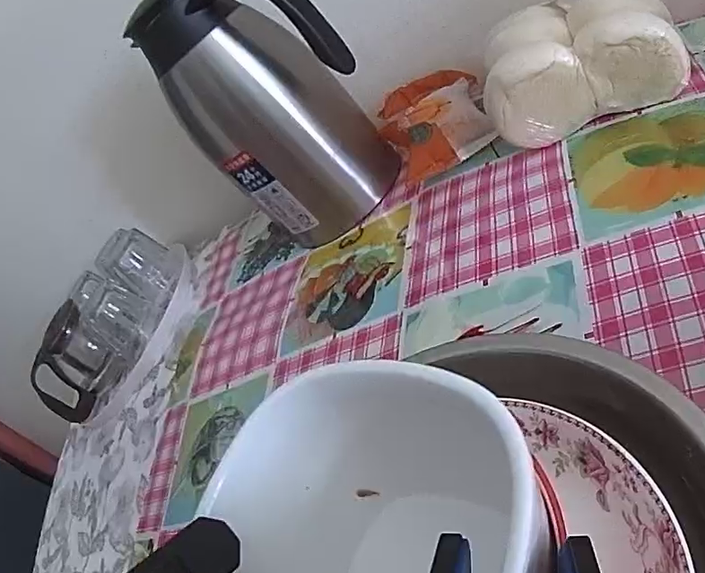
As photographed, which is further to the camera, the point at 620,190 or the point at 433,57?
the point at 433,57

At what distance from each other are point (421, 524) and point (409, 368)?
5.5cm

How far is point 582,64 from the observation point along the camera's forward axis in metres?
0.328

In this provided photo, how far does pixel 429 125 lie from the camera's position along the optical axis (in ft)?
1.380

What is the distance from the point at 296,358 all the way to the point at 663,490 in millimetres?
306

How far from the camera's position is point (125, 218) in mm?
750

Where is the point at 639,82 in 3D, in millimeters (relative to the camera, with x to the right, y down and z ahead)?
(182, -150, 324)

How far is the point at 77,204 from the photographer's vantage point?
74.1 cm

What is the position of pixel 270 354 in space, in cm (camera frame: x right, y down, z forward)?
(-6.7, 5.2, 44.0)

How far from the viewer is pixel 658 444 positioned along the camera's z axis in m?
0.150

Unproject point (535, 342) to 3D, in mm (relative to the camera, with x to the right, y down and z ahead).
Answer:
(70, 21, 204)

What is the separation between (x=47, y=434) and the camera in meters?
1.421

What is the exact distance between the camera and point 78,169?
0.694m

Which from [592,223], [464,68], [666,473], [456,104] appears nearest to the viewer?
[666,473]

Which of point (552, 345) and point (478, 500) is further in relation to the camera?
point (552, 345)

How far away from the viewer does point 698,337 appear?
21.6 cm

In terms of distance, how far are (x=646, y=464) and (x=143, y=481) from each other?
46.3 cm

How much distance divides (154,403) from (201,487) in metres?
0.178

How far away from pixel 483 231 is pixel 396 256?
75 millimetres

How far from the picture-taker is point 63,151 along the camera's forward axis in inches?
26.57

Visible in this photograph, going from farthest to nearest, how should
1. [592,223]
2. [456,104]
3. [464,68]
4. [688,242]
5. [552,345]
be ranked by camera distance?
[464,68] > [456,104] > [592,223] > [688,242] > [552,345]

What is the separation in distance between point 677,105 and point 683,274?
160mm
